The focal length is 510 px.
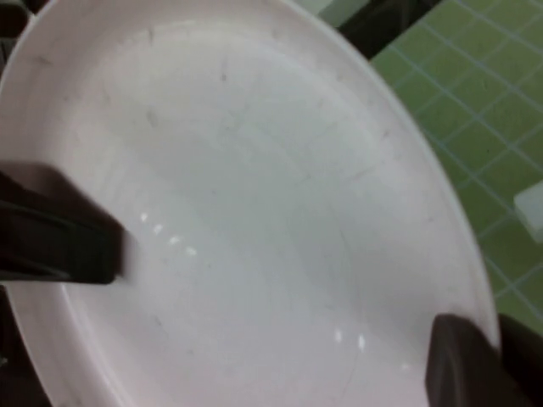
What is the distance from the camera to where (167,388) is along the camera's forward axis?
0.623 feet

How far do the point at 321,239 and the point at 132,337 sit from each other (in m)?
0.10

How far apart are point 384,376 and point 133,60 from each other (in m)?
0.12

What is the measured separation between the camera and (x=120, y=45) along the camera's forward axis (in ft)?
0.53

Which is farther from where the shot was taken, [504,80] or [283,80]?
[504,80]

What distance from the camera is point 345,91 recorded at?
0.396ft

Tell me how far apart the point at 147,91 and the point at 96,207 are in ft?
0.18

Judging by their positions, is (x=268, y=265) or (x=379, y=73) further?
(x=379, y=73)

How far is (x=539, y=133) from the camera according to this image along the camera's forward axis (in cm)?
43.8

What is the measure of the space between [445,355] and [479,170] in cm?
38.3

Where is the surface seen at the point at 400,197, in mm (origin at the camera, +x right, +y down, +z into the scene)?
(30, -4, 119)

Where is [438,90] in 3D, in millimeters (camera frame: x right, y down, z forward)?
(166, -123, 511)

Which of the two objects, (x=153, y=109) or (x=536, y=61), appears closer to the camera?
(x=153, y=109)

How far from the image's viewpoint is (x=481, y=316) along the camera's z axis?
106 millimetres

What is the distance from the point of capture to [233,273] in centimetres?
16.3

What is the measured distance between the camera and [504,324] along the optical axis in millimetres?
109

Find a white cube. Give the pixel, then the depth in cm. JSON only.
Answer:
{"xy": [529, 208], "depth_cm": 38.8}

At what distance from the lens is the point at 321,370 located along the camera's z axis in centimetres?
14.9
